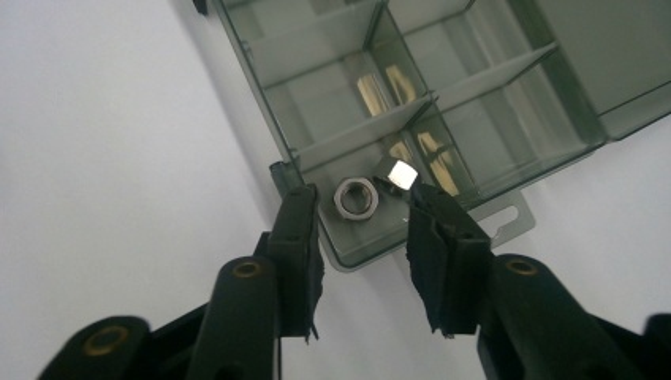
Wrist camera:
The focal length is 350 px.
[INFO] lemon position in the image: not in frame
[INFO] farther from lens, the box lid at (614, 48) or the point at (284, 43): the box lid at (614, 48)
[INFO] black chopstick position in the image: no black chopstick in this image
